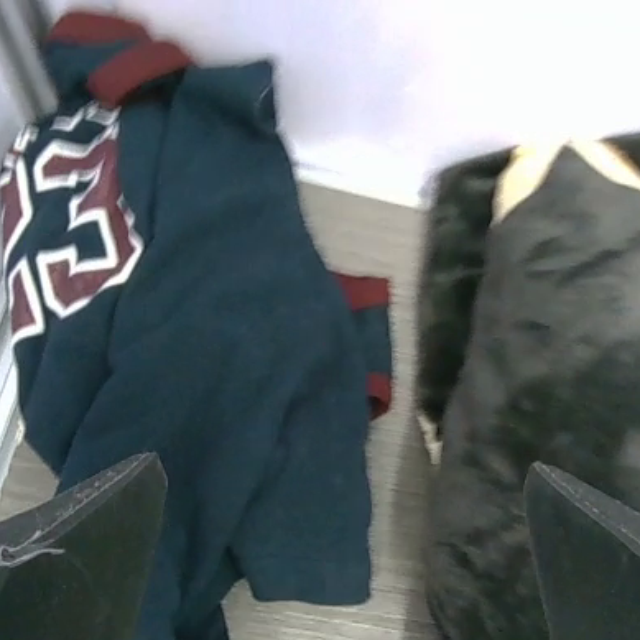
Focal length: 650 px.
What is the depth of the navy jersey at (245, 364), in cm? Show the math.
Real size ≈ 19.8 cm
Endpoints: (17, 377), (390, 356)
Size in pixels = sqrt((390 - 17)^2 + (377 - 356)^2) = 374 px
Depth = focal length * real size / size in pixels = 650 * 19.8 / 374 = 34.4 cm
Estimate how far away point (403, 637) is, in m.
0.342
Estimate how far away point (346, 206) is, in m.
0.423
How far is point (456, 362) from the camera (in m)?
0.370
